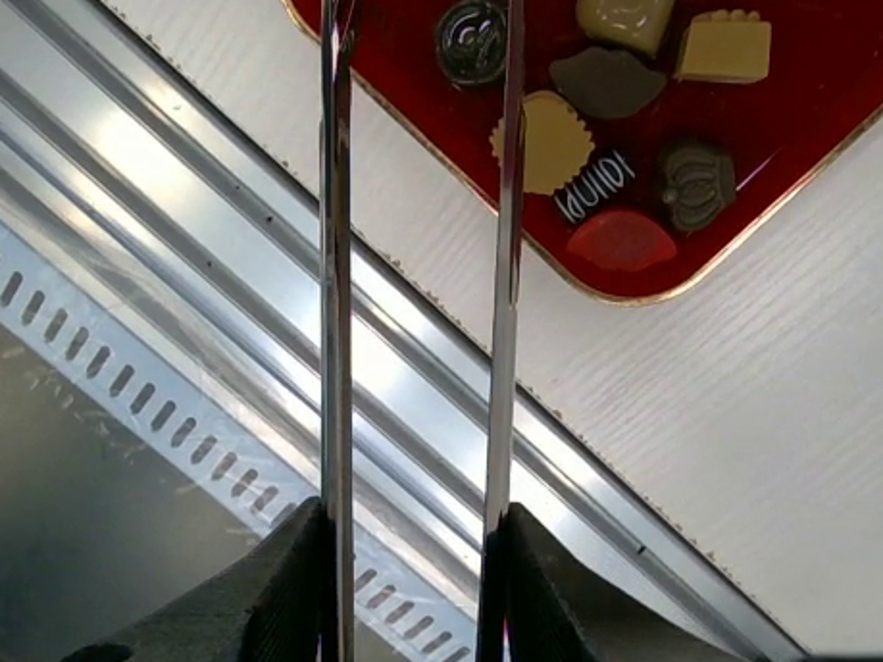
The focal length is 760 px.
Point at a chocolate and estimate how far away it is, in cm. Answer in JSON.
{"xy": [628, 60], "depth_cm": 21.7}
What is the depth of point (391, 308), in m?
0.277
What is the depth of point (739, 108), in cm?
22.6
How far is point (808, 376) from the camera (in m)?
0.259
